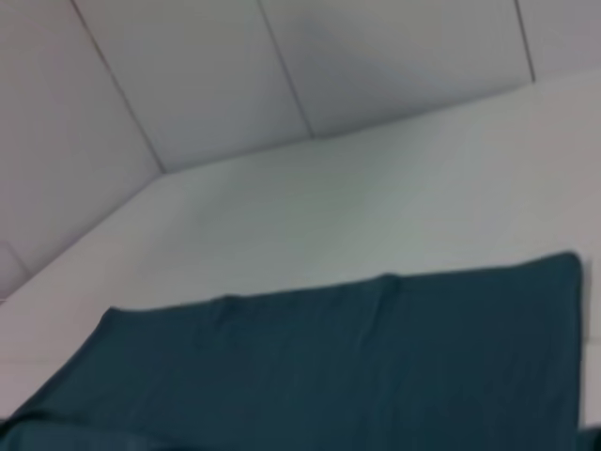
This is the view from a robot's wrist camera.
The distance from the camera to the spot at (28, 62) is 0.995 metres.
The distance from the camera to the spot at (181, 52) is 1.040 metres.
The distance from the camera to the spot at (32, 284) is 0.923 metres.
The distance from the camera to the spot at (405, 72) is 0.902 metres.
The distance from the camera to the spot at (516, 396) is 0.356 metres.
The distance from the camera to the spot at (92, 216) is 1.070 metres.
